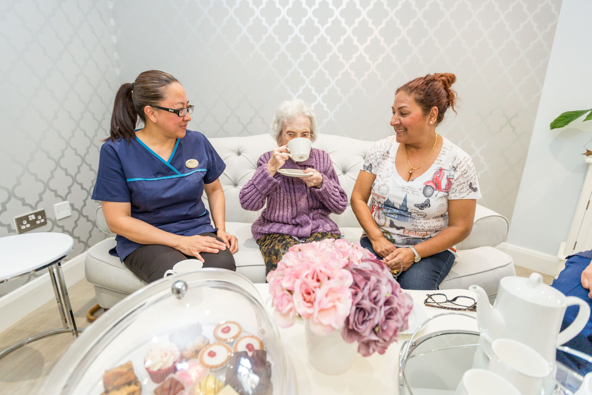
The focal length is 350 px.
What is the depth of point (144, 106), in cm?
122.2
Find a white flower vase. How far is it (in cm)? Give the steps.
Pixel: (329, 352)
Opposite edges: (304, 333), (350, 366)
Apparent span = sqrt((350 - 304)^2 + (366 - 333)^2) = 57 px
Actual span ≈ 11.8 cm
Distance from the camera = focal length * actual span / apparent span = 350 * 11.8 / 57 = 72.5 cm
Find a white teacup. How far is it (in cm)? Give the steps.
Pixel: (184, 267)
Opposite edges: (164, 273), (202, 263)
Apparent span = sqrt((202 - 164)^2 + (273 - 263)^2) = 39 px
Actual span ≈ 10.5 cm
Distance from the camera = focal length * actual span / apparent span = 350 * 10.5 / 39 = 94.2 cm
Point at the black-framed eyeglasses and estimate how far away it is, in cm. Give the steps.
Pixel: (455, 301)
Opposite edges: (424, 300), (476, 305)
Apparent span = sqrt((476 - 424)^2 + (305 - 300)^2) = 52 px
Actual span ≈ 14.7 cm
Distance from the camera = focal length * actual span / apparent span = 350 * 14.7 / 52 = 98.9 cm
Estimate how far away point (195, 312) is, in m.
0.636
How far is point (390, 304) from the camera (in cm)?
62.9
